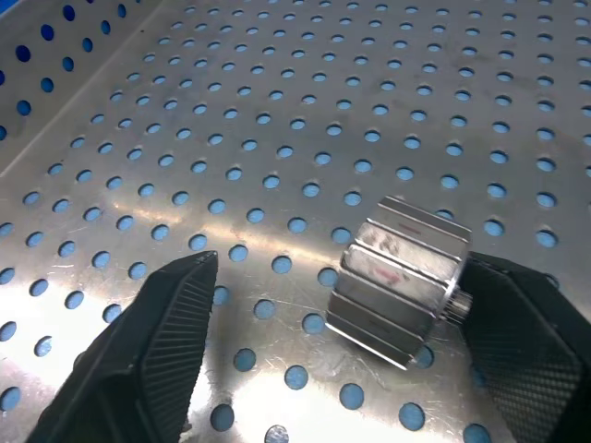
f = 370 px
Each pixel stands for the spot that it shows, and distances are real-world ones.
| the point at (259, 149) → the point at (186, 42) length | 9.9 cm. |
| the ribbed roller @ (397, 278) / the point at (391, 104) distance | 9.8 cm. |
| farther-by the point at (85, 178) vs the point at (535, 315) | 8.4 cm. |
| range to the point at (27, 188) | 15.1 cm. |
| the point at (511, 195) distance from viewpoint | 12.6 cm. |
| the ribbed roller @ (397, 278) depth (from camera) | 8.4 cm. |
| the point at (186, 42) camera depth | 20.2 cm. |
